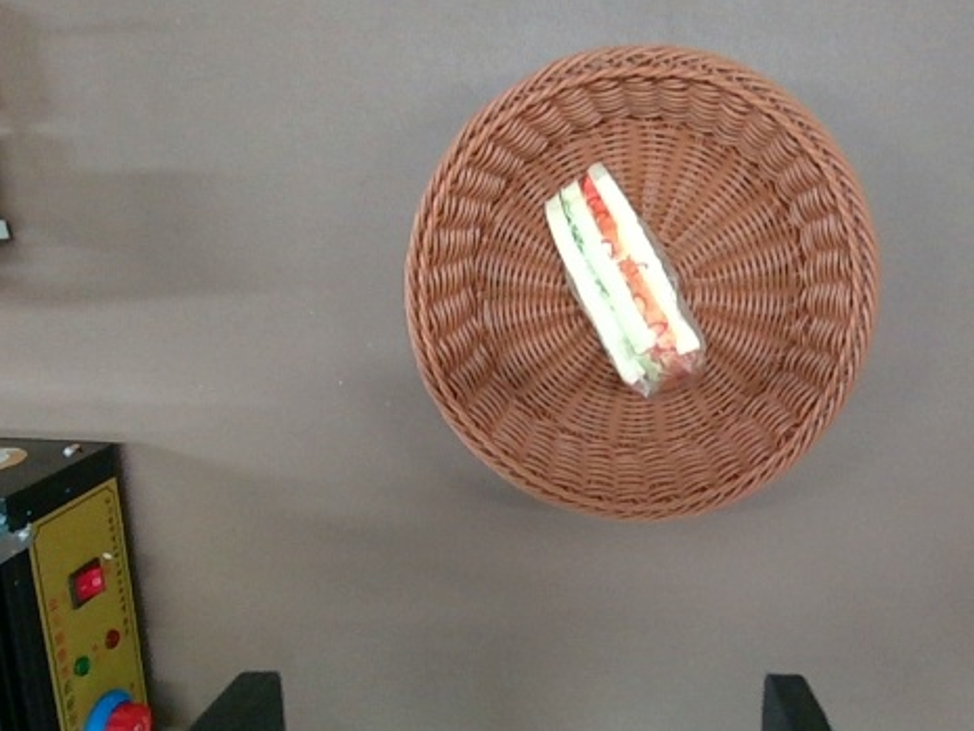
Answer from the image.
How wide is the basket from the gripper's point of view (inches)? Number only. 11.4
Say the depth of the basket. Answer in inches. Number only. 20.6
